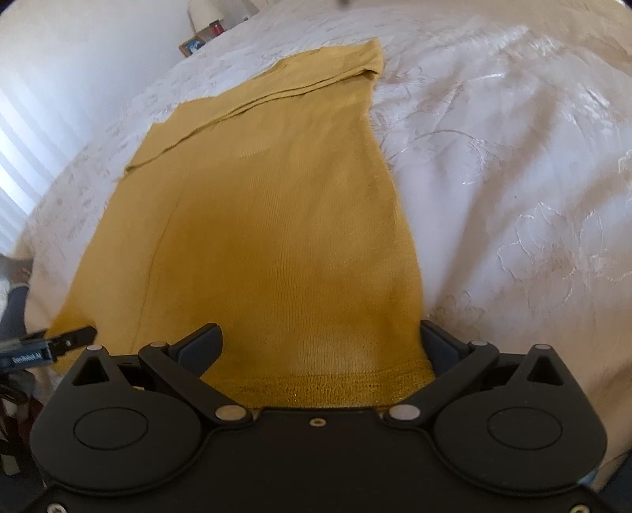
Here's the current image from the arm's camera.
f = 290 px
- What's the camera depth reading for the spot at (x=267, y=176)?
- 22.1 centimetres
- Pick the nearer of the spot at (x=283, y=293) and the spot at (x=197, y=137).
- The spot at (x=283, y=293)
- Depth estimate for the spot at (x=190, y=171), please.
- 28.0 centimetres
